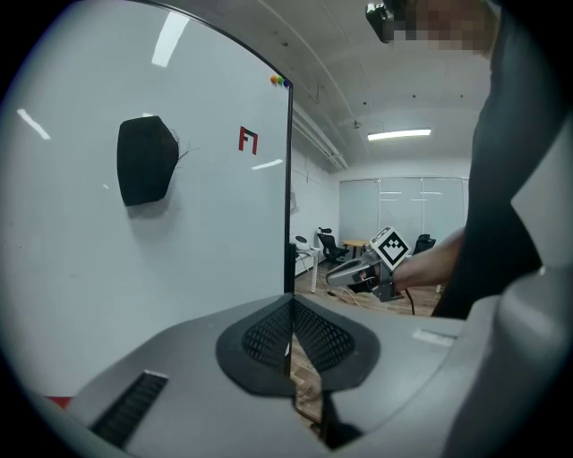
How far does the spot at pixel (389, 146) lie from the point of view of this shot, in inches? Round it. 104
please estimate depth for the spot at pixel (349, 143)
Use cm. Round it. 316
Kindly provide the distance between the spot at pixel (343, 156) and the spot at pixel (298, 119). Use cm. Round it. 214
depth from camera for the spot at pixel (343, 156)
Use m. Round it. 3.34
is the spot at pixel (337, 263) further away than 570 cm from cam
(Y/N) N
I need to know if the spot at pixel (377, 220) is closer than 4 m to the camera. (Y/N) Y
